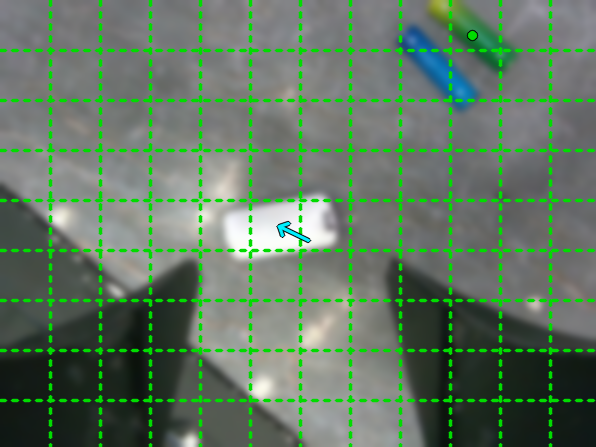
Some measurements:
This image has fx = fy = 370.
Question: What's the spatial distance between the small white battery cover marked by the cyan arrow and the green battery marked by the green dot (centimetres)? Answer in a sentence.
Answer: The distance from the small white battery cover marked by the cyan arrow to the green battery marked by the green dot is 12.2 cm.

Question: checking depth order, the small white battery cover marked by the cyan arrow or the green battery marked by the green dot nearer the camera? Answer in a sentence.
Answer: From the camera's viewpoint, the closer of the small white battery cover marked by the cyan arrow and the green battery marked by the green dot is the green battery.

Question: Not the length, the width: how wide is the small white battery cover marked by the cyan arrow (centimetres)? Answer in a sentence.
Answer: Side to side, the width of the small white battery cover marked by the cyan arrow is about 2.7 cm.

